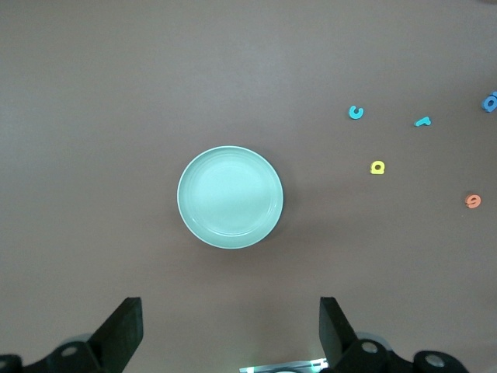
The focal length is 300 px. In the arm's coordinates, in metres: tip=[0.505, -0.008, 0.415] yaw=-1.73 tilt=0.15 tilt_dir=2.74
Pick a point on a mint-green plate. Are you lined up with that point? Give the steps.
Mint-green plate: at (230, 190)
Going straight down, the gripper lands at: (253, 171)
Gap right in the image ≈ -0.046 m
Gap up in the image ≈ -0.038 m
Image right, in the arm's axes = (cos(yaw), sin(yaw)) = (cos(-1.73), sin(-1.73)) = (-0.159, -0.987)
Image up, in the arm's axes = (-sin(yaw), cos(yaw)) = (0.987, -0.159)
Move = gap right × image right + gap up × image up = -0.046 × (-0.159, -0.987) + (-0.038) × (0.987, -0.159) = (-0.030, 0.051) m
Target = tip + move = (0.505, -0.008) + (-0.030, 0.051) = (0.475, 0.043) m
Distance to move = √((-0.030)² + 0.051²) = 0.059 m
Lined up (within 0.02 m)? 0.059 ≥ 0.02, so no
